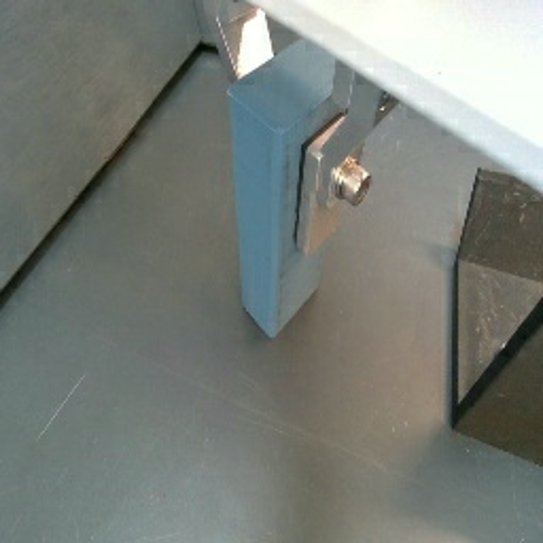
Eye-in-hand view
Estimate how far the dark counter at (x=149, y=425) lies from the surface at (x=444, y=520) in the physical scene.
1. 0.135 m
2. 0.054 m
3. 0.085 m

1

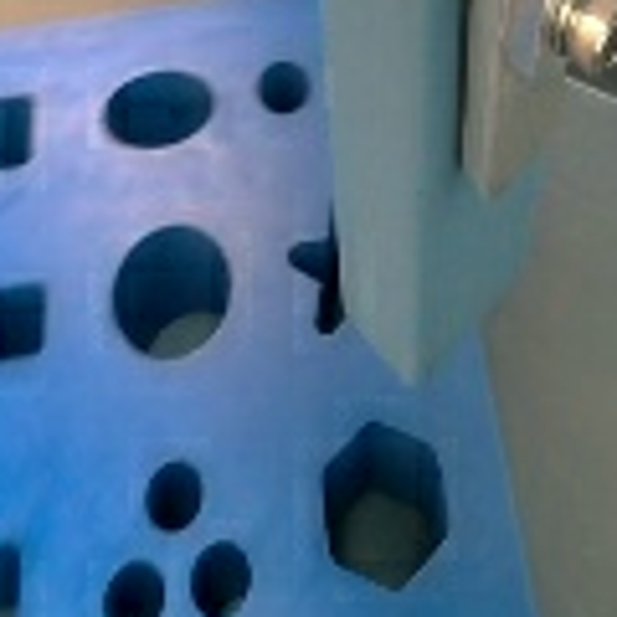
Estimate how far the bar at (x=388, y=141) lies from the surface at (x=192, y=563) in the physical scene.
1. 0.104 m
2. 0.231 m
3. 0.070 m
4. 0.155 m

4

